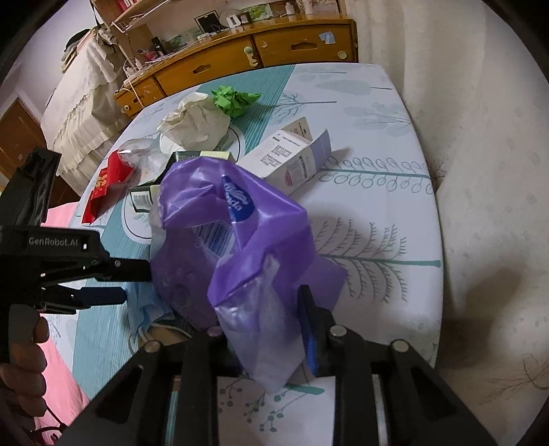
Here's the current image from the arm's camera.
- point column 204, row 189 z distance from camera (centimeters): 10.6
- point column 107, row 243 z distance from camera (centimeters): 23.1
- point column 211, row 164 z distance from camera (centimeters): 10.1
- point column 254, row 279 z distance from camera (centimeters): 7.5
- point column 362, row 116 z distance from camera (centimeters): 21.0
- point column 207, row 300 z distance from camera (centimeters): 13.4
